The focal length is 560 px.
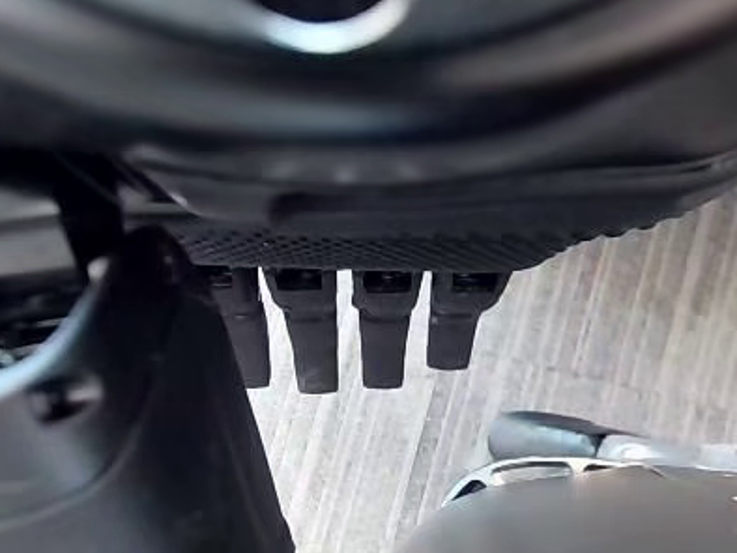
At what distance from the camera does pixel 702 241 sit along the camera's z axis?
54.4cm

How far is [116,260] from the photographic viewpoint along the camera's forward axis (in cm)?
5.7

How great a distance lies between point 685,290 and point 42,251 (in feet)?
1.930

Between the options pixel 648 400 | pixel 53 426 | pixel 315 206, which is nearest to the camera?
pixel 53 426

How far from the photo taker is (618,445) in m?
0.477

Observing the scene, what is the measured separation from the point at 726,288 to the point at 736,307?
0.064 feet

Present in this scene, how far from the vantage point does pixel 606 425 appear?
1.702 feet

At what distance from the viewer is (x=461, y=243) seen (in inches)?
3.46

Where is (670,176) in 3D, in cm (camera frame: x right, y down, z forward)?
(3.5, -1.1, 6.6)

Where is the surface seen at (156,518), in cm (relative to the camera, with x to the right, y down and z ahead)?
(-2.0, 2.3, 5.2)

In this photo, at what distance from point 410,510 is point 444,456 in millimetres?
61

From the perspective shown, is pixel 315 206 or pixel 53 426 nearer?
pixel 53 426

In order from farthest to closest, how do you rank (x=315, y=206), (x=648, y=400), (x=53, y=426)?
(x=648, y=400)
(x=315, y=206)
(x=53, y=426)

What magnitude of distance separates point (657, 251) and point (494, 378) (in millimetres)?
201

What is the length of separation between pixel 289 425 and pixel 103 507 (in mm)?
521

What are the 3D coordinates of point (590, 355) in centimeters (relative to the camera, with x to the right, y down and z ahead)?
(21.3, 7.7, 53.3)

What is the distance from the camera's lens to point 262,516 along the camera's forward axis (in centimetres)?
6.7

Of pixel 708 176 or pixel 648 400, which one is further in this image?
pixel 648 400

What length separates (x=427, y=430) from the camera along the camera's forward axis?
0.537 meters

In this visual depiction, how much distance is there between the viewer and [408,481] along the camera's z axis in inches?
20.86

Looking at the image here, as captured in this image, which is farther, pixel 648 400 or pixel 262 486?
pixel 648 400

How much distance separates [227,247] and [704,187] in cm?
6.3

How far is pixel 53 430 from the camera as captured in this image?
0.148 feet
